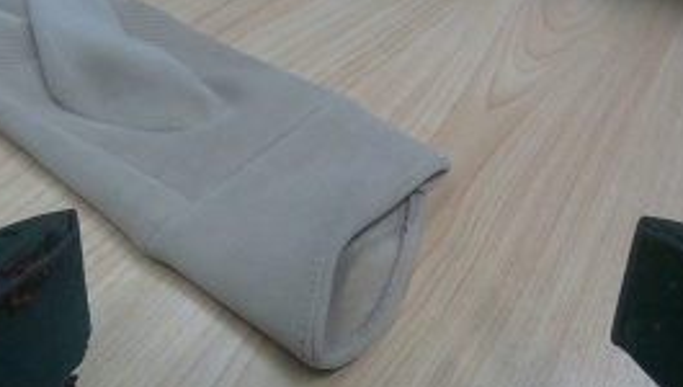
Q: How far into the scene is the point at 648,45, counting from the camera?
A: 0.266 m
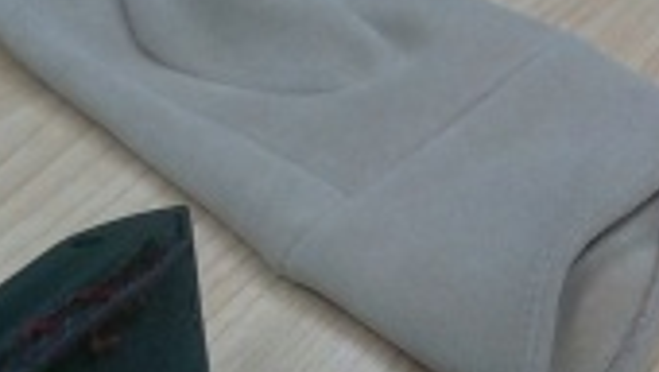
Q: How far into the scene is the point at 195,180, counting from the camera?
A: 0.182 m
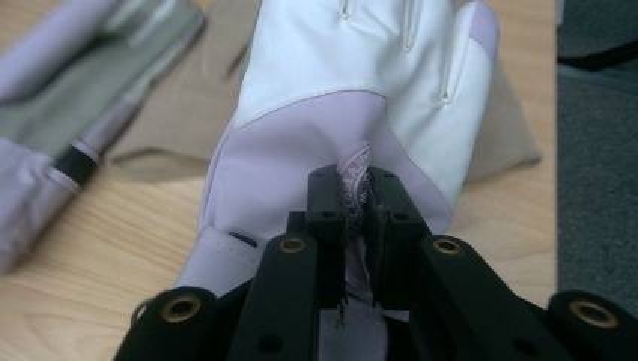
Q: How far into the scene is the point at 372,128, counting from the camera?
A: 0.095 m
